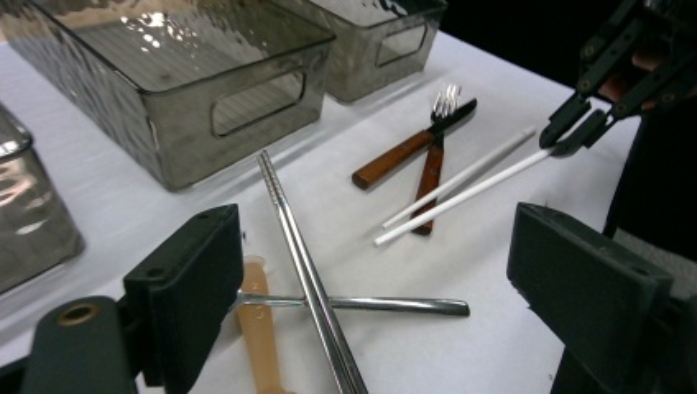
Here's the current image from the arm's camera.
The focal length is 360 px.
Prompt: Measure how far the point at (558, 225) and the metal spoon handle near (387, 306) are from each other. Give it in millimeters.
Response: 132 mm

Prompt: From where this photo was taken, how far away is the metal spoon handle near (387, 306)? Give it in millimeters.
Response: 198 mm

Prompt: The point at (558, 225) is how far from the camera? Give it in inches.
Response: 3.2 in

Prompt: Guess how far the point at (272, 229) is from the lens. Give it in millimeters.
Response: 233 mm

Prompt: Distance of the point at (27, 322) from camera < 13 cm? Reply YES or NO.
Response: NO

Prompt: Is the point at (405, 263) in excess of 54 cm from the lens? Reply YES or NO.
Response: NO

